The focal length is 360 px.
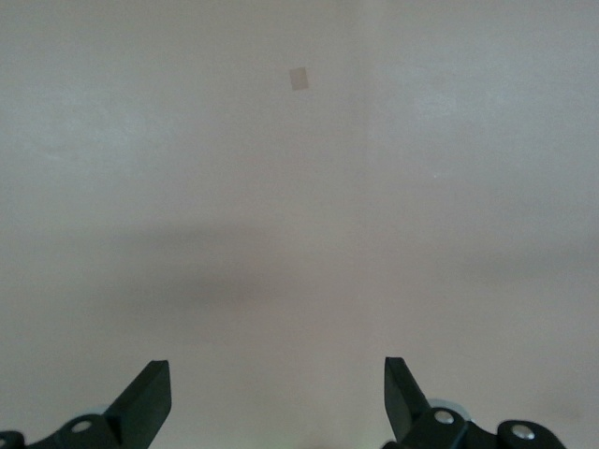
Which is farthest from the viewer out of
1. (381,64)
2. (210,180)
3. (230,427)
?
(230,427)

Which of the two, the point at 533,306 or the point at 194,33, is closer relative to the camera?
the point at 194,33

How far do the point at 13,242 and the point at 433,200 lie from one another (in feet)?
2.201

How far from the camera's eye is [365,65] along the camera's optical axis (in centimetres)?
51.2

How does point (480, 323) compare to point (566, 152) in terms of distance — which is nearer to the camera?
point (566, 152)

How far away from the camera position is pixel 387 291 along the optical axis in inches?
22.67

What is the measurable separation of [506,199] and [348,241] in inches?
9.62

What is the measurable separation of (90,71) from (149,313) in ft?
1.260

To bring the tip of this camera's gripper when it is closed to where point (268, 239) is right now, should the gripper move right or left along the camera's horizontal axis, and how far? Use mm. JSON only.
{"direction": "left", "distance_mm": 43}

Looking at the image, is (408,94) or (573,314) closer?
(408,94)

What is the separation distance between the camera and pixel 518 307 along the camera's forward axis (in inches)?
22.51

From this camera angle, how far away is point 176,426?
2.104ft

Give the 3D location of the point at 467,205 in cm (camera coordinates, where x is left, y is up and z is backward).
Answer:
(-24.9, 3.5, -54.4)

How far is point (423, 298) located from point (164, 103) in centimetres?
49.8

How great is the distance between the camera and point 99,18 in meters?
0.513

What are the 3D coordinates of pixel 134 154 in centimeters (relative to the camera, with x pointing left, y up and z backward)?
(25.6, 11.2, -55.0)

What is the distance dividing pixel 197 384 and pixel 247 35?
1.855 ft

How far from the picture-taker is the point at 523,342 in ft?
1.914

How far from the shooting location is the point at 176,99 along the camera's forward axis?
0.531m

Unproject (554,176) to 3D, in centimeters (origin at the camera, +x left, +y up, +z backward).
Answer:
(-37.2, 7.7, -53.0)

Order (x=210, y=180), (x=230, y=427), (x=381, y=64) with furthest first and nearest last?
(x=230, y=427) > (x=210, y=180) > (x=381, y=64)

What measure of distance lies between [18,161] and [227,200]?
1.088ft

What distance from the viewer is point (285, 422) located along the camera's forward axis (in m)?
0.631

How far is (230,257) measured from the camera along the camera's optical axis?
1.892ft

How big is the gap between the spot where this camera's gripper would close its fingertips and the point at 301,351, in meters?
0.461

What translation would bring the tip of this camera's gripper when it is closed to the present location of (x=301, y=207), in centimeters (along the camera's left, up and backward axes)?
(-0.9, 9.5, -39.2)

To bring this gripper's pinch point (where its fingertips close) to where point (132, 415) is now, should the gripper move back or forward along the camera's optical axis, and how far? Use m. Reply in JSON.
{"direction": "back", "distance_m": 0.047}
